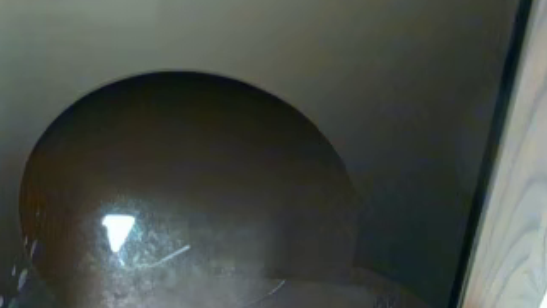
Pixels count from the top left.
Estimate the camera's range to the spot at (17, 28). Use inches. 2.5 inches
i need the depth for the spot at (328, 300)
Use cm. 8.3 centimetres
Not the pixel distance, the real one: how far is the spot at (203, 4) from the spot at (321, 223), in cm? 3.4 centimetres
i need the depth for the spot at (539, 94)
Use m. 0.443 metres
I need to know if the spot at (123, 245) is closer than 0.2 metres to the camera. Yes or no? Yes
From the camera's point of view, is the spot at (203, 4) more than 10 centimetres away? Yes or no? No
